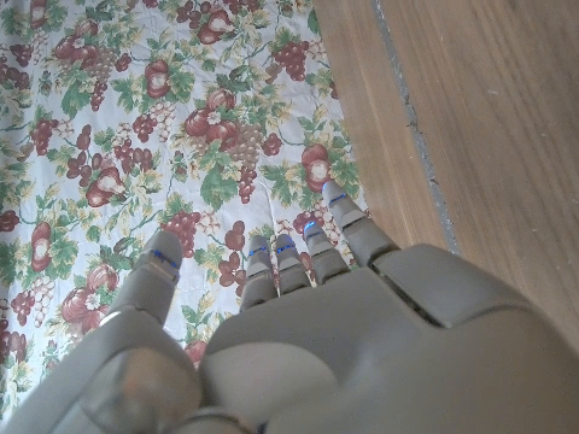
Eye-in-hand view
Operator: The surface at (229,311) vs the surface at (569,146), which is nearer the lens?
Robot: The surface at (569,146).
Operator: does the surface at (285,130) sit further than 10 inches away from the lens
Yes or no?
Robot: Yes.
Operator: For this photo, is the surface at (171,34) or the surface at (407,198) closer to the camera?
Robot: The surface at (407,198).
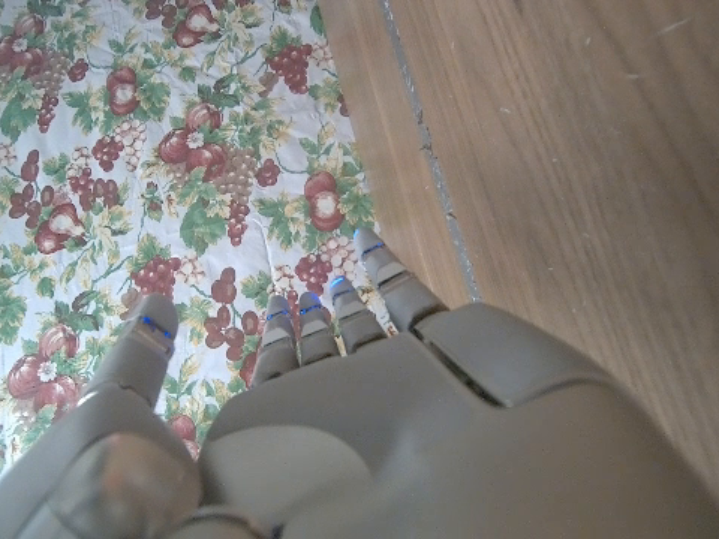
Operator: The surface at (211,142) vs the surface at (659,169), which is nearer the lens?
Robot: The surface at (659,169).
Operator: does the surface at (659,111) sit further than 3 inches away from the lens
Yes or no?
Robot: Yes.
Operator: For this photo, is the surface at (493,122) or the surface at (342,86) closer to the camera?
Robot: The surface at (493,122).
